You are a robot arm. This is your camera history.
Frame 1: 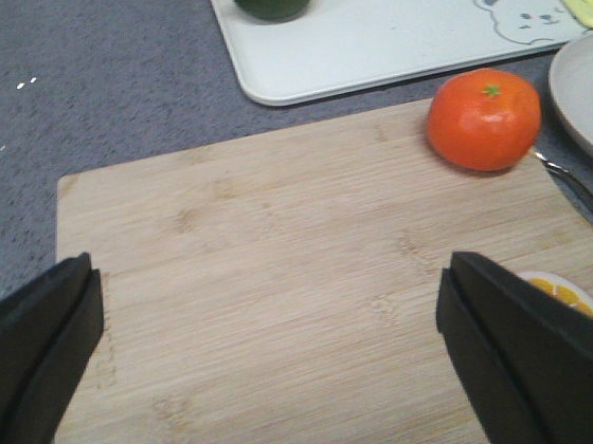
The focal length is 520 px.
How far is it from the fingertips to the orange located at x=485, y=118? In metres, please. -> 0.265 m.
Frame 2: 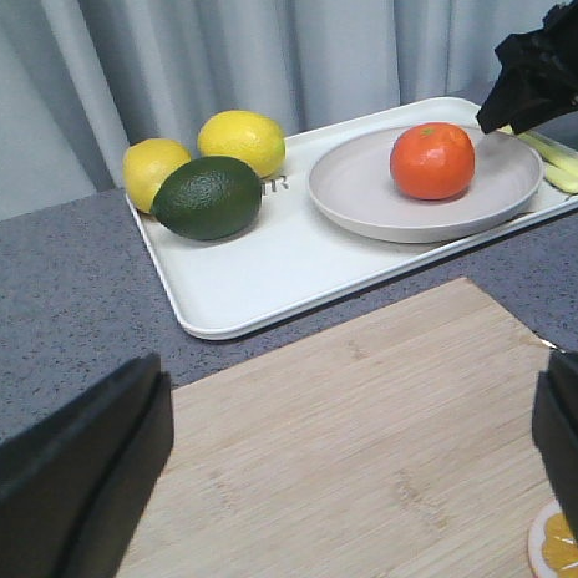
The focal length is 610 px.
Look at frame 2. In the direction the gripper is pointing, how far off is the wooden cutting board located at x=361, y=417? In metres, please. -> 0.176 m.
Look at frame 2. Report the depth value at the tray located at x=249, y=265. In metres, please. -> 0.474 m.
